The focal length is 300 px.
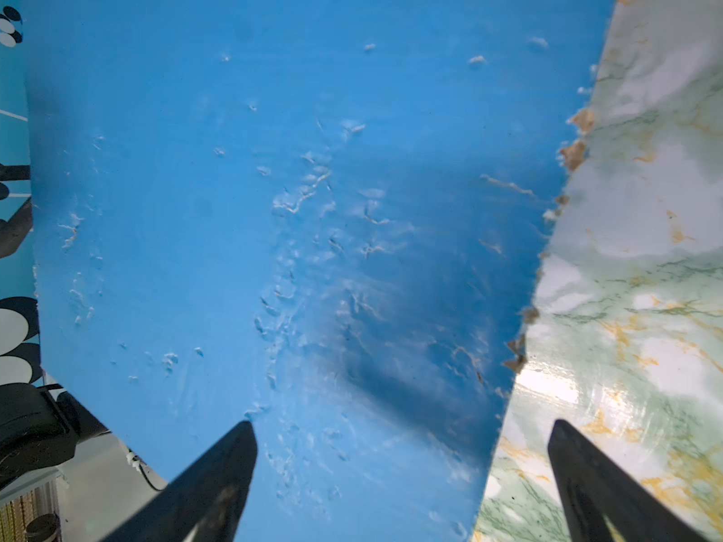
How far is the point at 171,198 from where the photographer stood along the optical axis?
150mm

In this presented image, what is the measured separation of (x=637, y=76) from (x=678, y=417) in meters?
0.175

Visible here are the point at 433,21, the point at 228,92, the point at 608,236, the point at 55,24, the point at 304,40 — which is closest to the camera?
the point at 433,21

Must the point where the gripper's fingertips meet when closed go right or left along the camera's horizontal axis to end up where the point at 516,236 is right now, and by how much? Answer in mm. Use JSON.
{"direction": "right", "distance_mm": 30}

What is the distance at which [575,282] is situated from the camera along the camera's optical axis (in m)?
0.168

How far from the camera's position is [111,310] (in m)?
0.197

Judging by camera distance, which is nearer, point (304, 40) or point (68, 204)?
point (304, 40)

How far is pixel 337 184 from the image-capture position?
103 mm

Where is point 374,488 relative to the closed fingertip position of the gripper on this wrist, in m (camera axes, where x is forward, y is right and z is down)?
(0.021, -0.006, 0.028)

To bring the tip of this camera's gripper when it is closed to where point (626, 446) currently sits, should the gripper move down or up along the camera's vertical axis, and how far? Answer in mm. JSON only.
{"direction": "down", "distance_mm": 48}

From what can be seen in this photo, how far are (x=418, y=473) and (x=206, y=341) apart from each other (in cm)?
10.9

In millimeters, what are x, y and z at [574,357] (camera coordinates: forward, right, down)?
(172, 130, 49)

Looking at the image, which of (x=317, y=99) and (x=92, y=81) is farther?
(x=92, y=81)

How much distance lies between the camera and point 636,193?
0.148 m

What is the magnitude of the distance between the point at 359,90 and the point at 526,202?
0.060 metres

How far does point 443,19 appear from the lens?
0.078 m

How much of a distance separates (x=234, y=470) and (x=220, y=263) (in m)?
0.077

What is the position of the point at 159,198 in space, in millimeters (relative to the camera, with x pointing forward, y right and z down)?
(154, -94, -32)

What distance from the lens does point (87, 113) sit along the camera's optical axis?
176 mm

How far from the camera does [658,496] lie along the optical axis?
0.159 meters

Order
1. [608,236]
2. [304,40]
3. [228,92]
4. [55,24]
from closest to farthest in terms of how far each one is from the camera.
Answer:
[304,40] < [228,92] < [608,236] < [55,24]

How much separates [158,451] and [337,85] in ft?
0.699

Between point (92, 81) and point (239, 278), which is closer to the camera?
point (239, 278)

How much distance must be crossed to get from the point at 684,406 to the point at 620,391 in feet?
0.096

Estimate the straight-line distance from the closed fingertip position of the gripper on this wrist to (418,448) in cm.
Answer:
1.5

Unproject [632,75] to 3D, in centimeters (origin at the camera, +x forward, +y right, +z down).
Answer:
(14.4, 14.4, -9.7)

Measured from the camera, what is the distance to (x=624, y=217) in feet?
0.500
